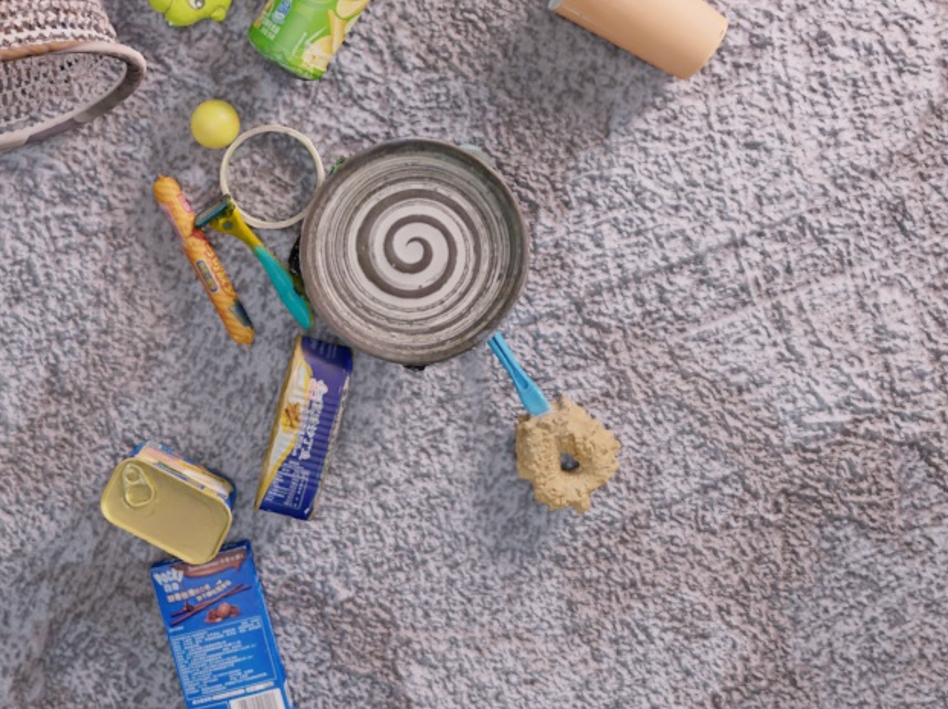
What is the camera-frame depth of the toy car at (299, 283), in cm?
113.7
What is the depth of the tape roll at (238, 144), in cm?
115.7
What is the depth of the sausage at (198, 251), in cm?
116.0
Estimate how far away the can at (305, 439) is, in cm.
113.3
